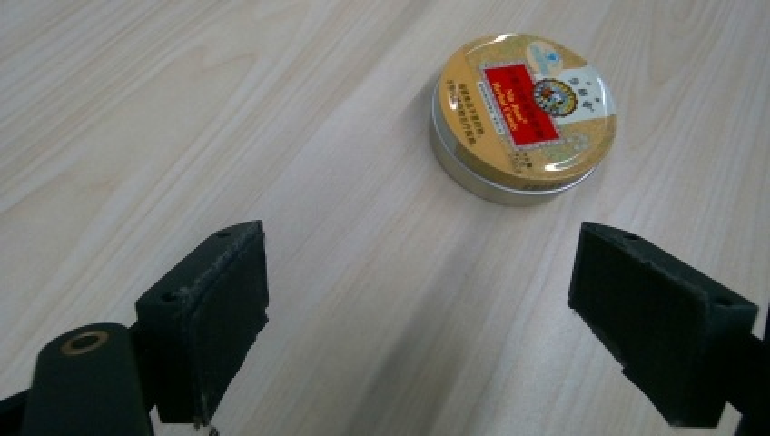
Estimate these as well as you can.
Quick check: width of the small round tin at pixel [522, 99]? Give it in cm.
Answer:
Best guess: 7.0 centimetres.
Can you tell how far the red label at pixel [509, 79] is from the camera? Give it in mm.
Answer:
Close to 155 millimetres.
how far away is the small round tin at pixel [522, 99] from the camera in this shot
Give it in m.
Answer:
Around 0.151 metres.
